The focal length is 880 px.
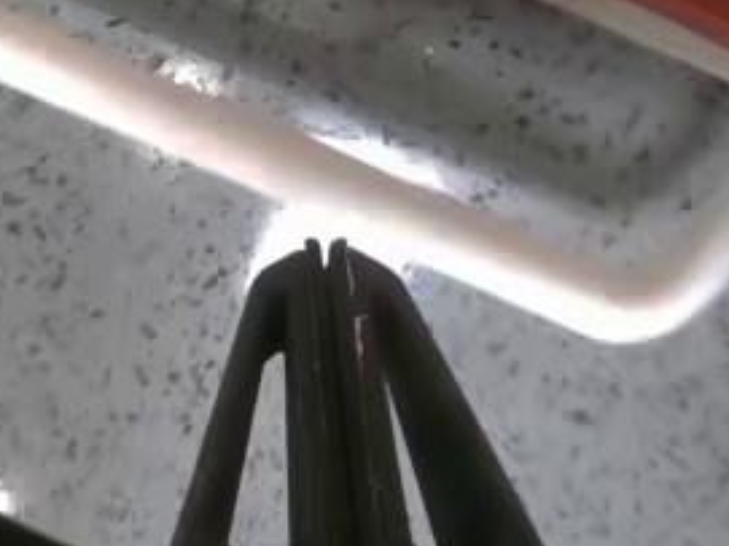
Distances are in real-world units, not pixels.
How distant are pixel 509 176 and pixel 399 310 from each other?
3.13 inches

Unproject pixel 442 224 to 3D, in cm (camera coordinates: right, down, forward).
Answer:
(1.3, -0.8, 15.5)

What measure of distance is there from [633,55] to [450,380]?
9.8cm

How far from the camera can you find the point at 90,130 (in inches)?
7.35

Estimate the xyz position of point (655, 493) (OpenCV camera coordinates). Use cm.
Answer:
(7.0, 5.4, 22.0)

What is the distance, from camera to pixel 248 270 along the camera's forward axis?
0.20 meters

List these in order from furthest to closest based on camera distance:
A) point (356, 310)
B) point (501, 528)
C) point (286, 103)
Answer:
point (286, 103) → point (356, 310) → point (501, 528)

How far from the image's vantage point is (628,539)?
0.740 ft

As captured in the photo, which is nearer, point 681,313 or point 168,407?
point 681,313

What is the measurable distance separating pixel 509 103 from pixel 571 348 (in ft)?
0.19

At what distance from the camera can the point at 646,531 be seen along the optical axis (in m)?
0.22

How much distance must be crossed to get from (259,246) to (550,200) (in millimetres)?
63

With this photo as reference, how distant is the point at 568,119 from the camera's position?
18.2cm

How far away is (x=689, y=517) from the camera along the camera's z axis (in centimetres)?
22.2

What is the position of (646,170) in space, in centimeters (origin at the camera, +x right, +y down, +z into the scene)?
(5.6, -2.0, 18.6)

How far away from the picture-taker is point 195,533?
0.08 meters

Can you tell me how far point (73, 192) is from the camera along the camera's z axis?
193 mm

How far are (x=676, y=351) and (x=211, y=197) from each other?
0.11m

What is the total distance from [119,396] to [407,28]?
11.3cm

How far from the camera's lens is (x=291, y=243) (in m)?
0.20

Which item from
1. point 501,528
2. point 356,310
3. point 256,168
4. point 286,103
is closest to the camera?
point 501,528

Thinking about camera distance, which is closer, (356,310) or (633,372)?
(356,310)

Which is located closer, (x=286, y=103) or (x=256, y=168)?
(x=256, y=168)
